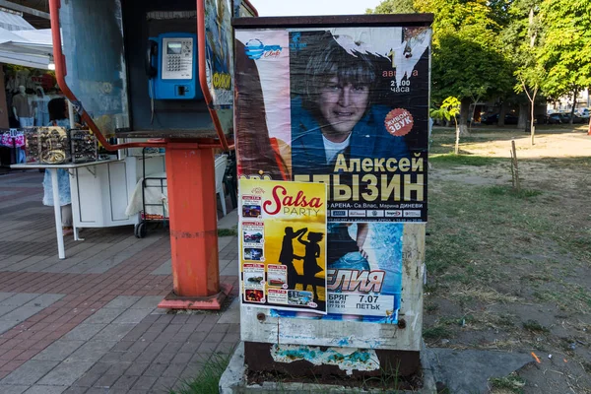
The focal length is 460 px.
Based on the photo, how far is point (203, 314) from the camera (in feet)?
14.0

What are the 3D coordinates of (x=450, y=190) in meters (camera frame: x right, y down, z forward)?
(3.70, -0.15, 10.93)

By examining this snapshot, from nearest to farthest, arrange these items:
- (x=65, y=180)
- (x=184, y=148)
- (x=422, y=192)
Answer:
(x=422, y=192)
(x=184, y=148)
(x=65, y=180)

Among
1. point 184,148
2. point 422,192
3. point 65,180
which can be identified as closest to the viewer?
point 422,192

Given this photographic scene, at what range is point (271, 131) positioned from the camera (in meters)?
2.59

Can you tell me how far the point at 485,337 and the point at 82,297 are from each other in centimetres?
391

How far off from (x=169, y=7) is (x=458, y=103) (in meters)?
16.4

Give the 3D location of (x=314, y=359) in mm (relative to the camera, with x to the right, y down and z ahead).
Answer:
(113, 957, 2707)

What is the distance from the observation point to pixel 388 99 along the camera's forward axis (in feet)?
8.17

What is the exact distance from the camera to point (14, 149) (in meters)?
14.0

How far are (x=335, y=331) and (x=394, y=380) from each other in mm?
438

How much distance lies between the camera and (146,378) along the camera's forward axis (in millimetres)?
3221

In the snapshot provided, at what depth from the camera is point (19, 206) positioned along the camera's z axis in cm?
952

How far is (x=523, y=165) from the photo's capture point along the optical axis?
50.2ft

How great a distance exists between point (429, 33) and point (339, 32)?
475 mm

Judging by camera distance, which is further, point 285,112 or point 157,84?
point 157,84

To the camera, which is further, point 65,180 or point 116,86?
point 65,180

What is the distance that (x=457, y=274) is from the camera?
532cm

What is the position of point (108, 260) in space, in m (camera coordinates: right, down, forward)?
(-2.43, 0.83, 5.96)

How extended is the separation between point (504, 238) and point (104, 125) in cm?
561

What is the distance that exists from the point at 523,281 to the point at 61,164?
568 centimetres

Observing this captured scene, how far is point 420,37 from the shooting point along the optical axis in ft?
7.91

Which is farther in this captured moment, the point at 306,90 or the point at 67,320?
the point at 67,320
